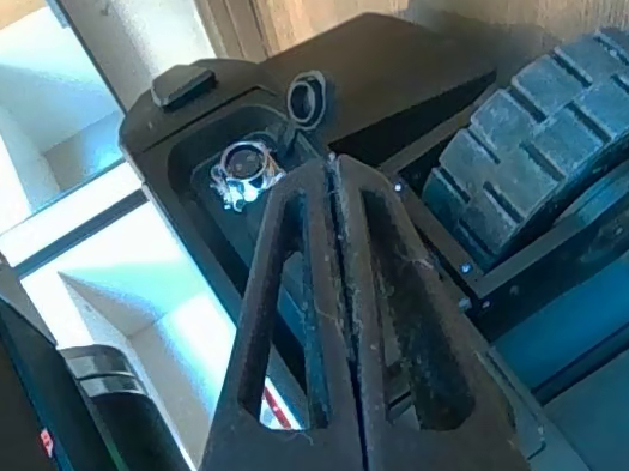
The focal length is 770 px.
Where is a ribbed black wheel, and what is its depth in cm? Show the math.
Location: (593, 103)
Edge pixels: (517, 74), (583, 189)
Apparent span = √((583 - 517)² + (189 - 74)²) = 133 px
Physical span ≈ 5.8 cm
Depth = focal length × physical span / apparent span = 770 × 5.8 / 133 = 33.6 cm
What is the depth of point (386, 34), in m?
0.498
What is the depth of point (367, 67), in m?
0.448
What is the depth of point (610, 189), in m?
0.324
